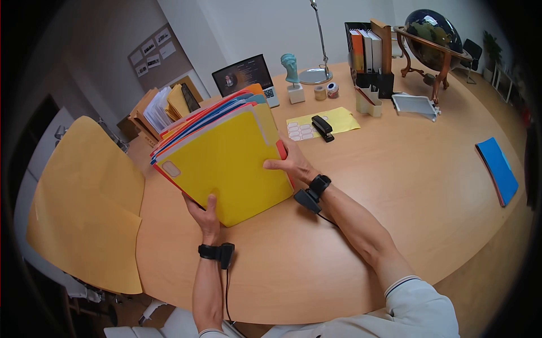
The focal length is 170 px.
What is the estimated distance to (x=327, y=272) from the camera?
1.129 ft

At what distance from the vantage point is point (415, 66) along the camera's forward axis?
1.920 ft

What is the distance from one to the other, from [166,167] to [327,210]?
1.191ft

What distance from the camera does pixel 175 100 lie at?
626mm

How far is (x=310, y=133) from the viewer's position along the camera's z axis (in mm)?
622

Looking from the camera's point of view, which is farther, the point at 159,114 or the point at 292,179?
the point at 159,114

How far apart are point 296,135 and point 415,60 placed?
32.76 inches

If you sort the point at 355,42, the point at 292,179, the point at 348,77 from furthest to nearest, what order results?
1. the point at 348,77
2. the point at 355,42
3. the point at 292,179

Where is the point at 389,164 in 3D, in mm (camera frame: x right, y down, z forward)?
(364, -9, 458)

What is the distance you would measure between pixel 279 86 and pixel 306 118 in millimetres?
333

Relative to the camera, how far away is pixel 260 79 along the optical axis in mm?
865

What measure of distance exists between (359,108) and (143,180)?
109.5 centimetres

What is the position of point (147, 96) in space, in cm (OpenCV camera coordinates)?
(-57.3, -32.4, 59.7)

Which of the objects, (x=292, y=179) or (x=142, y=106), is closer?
(x=292, y=179)

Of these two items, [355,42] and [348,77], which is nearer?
[355,42]

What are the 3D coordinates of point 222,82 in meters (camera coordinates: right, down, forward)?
(-0.279, -0.472, 0.865)

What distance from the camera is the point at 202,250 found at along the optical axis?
14.63 inches

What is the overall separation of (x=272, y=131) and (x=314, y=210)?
0.208 m

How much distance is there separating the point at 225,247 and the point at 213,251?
34 mm

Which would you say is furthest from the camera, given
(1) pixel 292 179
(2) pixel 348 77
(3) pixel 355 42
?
(2) pixel 348 77

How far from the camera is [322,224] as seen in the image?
0.420 metres

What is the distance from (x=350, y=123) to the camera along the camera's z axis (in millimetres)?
594

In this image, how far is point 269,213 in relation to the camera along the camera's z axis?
48.4 centimetres
